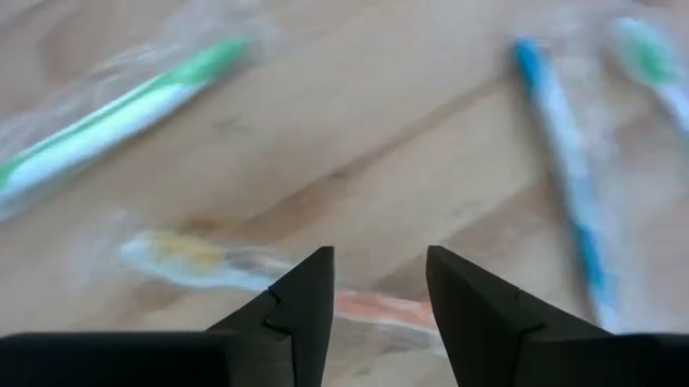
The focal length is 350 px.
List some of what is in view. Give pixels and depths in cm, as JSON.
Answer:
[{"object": "orange toothbrush", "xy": [206, 261], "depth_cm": 12.9}, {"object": "green toothbrush", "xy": [120, 112], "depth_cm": 11.8}]

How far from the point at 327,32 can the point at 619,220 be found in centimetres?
15.7

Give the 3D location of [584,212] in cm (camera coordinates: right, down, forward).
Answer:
(10.7, 0.7, 15.7)

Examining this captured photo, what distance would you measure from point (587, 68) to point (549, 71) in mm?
18

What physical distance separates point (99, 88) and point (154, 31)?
0.03 metres

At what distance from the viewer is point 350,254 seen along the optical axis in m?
0.14

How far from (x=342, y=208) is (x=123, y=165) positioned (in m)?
0.08

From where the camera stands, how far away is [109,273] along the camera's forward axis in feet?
0.41

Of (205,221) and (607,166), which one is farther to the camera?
(607,166)

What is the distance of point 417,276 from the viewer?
146 mm

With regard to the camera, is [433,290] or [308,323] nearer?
[308,323]

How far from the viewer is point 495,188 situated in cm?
14.9

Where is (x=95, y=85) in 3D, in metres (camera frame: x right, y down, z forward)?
(-0.086, -0.038, 0.118)

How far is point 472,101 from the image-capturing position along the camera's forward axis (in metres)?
0.14

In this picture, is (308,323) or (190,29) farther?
(190,29)

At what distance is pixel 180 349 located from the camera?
0.117ft

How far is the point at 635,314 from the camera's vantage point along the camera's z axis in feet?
0.56

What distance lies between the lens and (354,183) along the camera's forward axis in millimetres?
137
